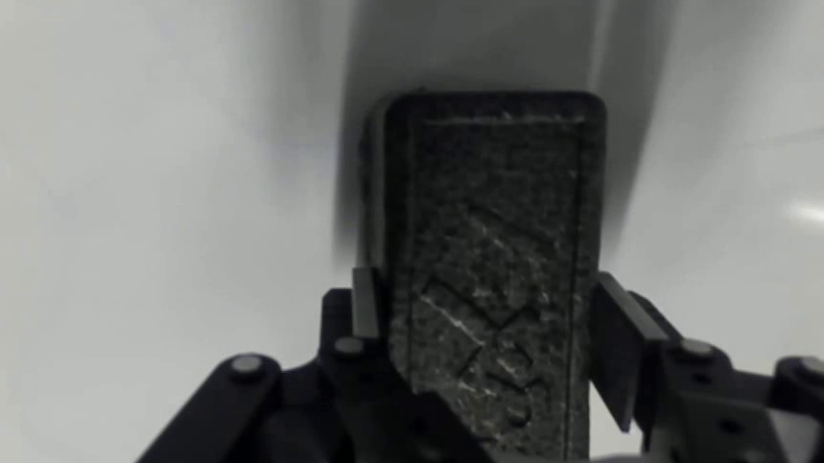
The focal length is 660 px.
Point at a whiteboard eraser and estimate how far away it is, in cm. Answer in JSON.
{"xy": [498, 172], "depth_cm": 14.8}
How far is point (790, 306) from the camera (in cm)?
18.1
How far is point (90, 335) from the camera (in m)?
0.172
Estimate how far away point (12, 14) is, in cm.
15.6
